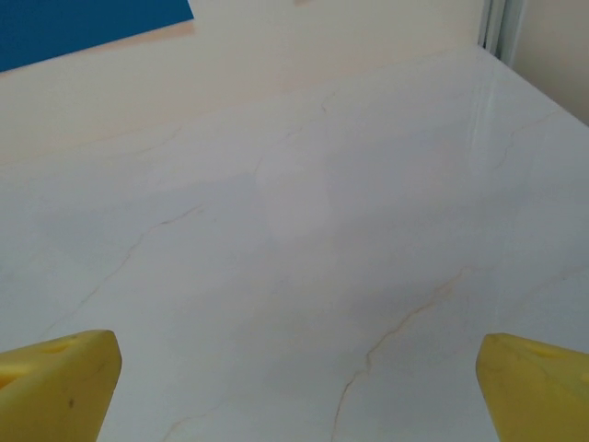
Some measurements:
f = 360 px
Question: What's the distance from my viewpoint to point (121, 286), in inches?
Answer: 13.4 inches

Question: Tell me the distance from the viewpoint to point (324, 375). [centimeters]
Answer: 24.5 centimeters

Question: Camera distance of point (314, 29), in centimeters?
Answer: 48.7 centimeters

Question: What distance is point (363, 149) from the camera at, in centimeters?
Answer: 40.6 centimeters

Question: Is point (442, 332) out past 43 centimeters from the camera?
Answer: no

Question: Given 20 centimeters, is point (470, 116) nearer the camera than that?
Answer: no

